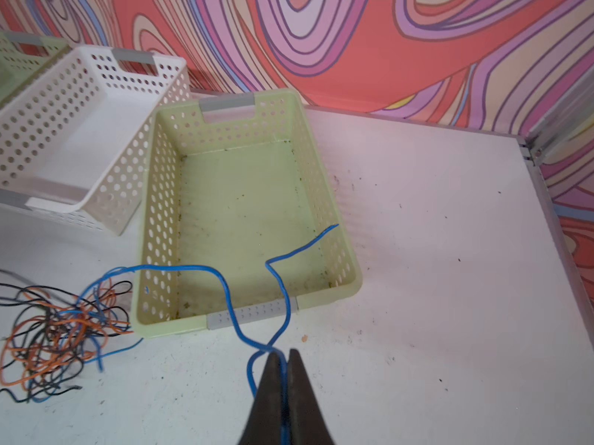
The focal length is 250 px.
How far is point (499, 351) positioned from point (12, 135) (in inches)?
27.22

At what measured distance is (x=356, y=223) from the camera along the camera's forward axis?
361mm

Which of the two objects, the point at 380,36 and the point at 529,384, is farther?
the point at 380,36

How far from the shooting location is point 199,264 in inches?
12.41

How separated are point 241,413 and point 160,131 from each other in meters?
0.34

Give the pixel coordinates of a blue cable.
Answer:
[185,266]

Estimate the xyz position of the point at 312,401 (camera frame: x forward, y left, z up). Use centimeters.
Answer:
(6.9, -0.4, -4.6)

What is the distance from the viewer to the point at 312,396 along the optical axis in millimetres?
70

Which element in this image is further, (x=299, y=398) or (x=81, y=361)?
(x=81, y=361)

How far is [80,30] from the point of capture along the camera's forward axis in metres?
0.47

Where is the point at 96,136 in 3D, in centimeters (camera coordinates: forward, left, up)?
(41.5, 35.4, 14.2)

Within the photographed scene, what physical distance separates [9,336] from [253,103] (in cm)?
40.4

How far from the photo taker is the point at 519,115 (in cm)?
47.1

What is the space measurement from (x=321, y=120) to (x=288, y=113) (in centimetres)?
9.6

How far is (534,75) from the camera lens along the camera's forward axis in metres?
0.42

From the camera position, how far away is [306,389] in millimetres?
73

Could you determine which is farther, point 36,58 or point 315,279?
point 36,58

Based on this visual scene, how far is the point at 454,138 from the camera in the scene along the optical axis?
0.46 metres
